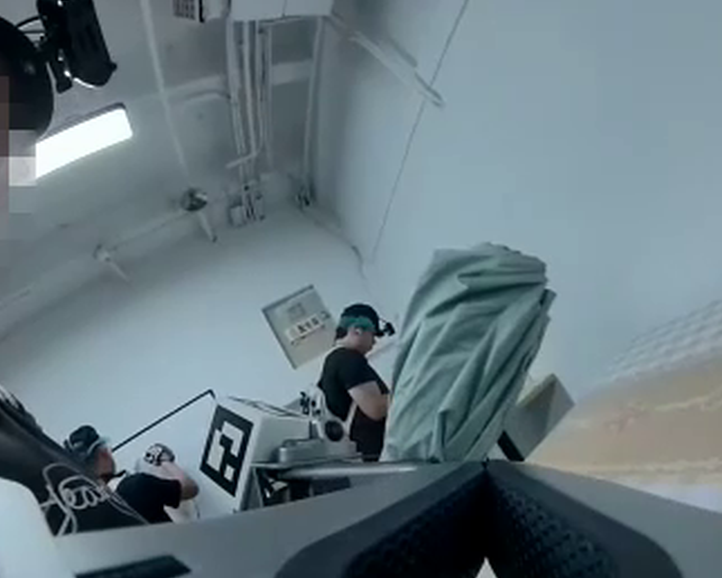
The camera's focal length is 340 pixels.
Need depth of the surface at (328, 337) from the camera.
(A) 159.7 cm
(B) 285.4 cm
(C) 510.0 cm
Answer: (B) 285.4 cm
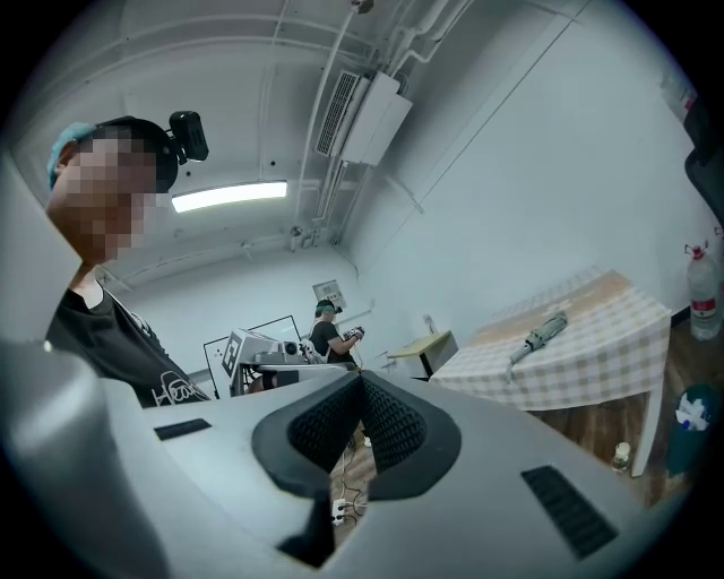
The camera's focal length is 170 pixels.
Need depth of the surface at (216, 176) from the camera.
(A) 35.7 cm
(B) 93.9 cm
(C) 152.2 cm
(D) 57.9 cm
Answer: (C) 152.2 cm
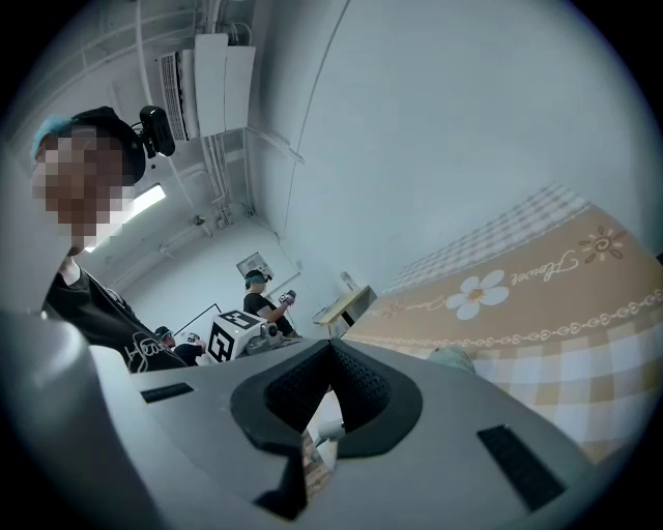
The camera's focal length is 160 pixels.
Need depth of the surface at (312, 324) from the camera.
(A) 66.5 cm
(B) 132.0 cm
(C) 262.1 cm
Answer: (C) 262.1 cm
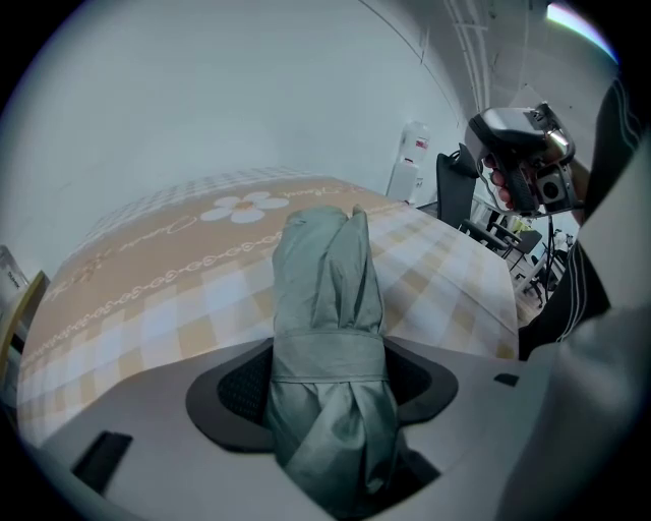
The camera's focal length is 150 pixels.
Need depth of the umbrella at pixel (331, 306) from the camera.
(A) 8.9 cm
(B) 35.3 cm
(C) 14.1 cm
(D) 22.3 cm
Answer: (A) 8.9 cm
